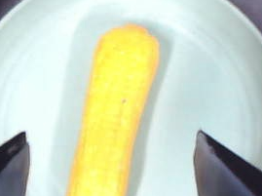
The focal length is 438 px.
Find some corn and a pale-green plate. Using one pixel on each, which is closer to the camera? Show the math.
Corn: at (111, 133), depth ≈ 24.2 cm
Pale-green plate: at (233, 70), depth ≈ 27.9 cm
Depths: 24.2 < 27.9
Closer: corn
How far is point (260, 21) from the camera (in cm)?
29.6
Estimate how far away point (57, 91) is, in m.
0.284
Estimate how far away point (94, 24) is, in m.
0.291
